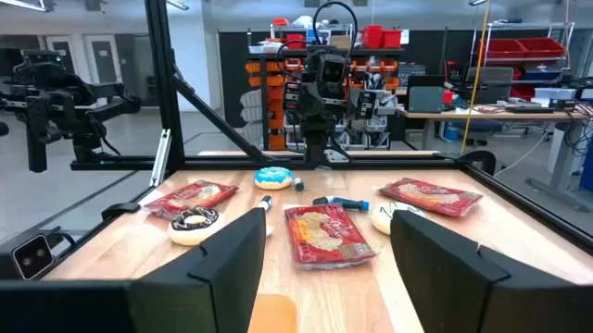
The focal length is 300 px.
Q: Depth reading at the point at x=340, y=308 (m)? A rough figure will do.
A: ~0.3 m
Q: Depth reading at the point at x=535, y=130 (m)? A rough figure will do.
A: ~4.7 m
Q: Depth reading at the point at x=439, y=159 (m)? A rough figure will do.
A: ~0.8 m
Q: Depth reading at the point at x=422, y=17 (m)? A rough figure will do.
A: ~4.6 m
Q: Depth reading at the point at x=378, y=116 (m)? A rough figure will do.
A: ~2.3 m
